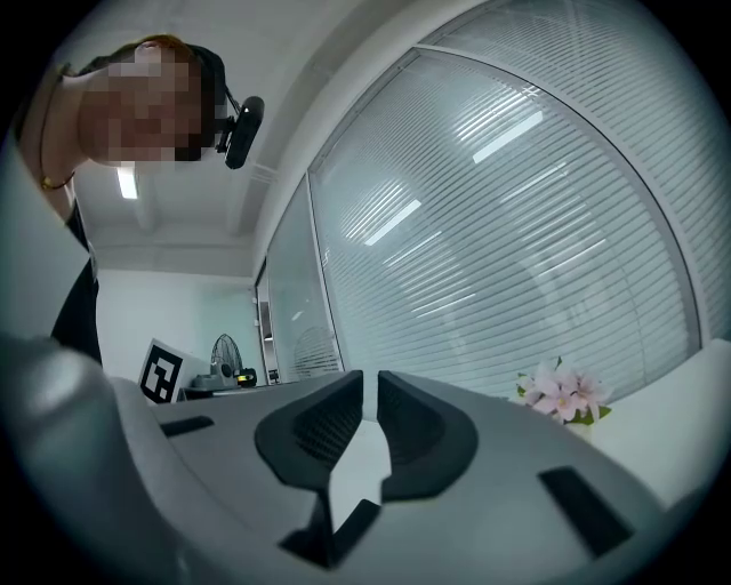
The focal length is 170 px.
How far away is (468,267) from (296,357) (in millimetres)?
1114

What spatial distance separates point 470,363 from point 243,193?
2.87 m

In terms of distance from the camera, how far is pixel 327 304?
0.78m

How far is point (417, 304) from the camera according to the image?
49.1 cm

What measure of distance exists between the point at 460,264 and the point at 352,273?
0.42 metres

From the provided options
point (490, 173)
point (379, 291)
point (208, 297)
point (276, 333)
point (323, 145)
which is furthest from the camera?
point (208, 297)

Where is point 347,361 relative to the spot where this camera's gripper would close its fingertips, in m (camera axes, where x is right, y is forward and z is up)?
(-0.076, 0.587, -0.252)

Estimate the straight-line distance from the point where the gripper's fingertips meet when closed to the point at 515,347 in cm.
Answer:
39.9

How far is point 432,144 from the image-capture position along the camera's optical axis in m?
0.45

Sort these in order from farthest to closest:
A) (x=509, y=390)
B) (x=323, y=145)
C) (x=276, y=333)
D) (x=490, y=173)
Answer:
(x=276, y=333)
(x=323, y=145)
(x=490, y=173)
(x=509, y=390)

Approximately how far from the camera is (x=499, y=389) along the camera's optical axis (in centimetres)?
31.6

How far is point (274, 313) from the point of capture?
4.726 feet

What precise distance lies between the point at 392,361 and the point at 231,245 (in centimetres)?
312.5

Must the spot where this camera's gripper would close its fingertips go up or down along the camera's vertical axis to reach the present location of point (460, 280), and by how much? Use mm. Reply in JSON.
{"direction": "up", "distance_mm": 76}

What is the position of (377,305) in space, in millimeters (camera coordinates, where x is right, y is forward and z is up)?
(35, 599, -57)

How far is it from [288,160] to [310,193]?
3.372 feet

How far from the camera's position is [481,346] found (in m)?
0.36

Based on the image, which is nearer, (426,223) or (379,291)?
(426,223)

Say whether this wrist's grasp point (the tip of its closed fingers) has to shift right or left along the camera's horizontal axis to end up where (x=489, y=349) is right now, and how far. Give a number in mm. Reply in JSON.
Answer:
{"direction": "right", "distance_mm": 295}

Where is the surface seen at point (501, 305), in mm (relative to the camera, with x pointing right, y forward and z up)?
(306, 333, -37)

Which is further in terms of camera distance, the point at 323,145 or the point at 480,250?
the point at 323,145

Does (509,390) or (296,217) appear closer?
(509,390)

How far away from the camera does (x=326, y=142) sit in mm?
922

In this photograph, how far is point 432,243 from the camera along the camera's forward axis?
1.512 ft

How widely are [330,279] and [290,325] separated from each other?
1.878 feet

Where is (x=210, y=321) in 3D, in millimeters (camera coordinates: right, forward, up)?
(-2114, 1837, -436)

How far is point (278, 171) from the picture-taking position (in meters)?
1.77
